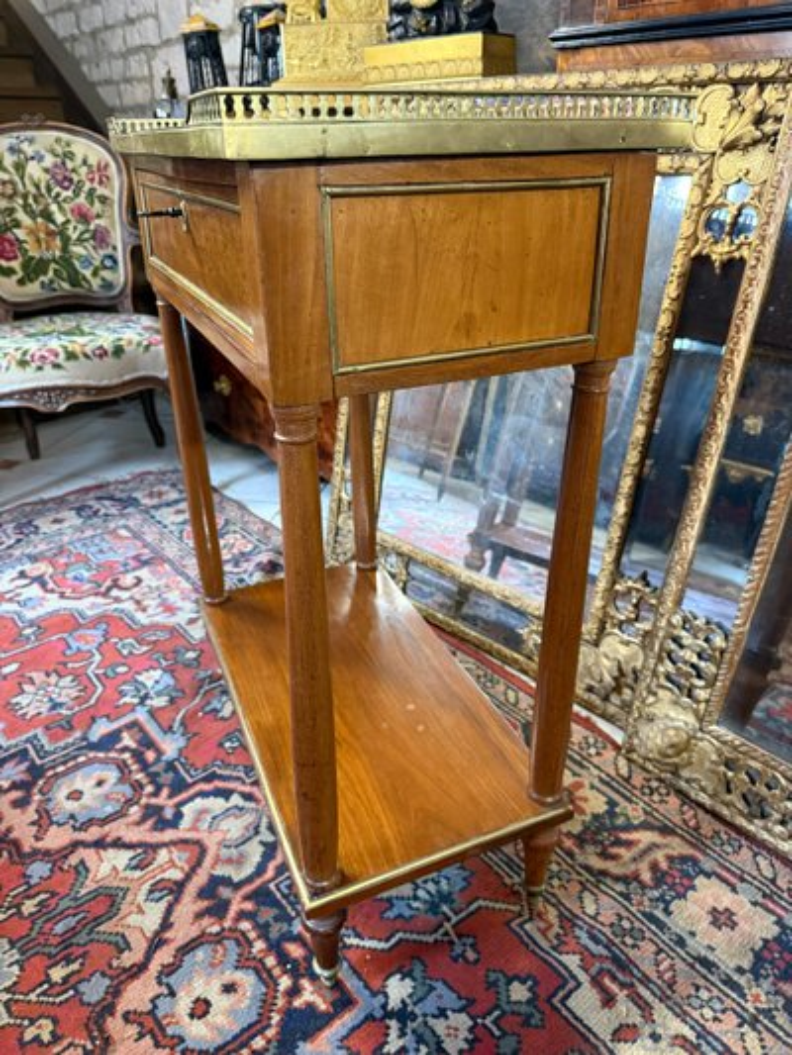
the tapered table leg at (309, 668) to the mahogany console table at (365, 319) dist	35 cm.
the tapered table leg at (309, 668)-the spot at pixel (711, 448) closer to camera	The tapered table leg at (309, 668).
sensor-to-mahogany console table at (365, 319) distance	90 cm.
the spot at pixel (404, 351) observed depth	93 cm.
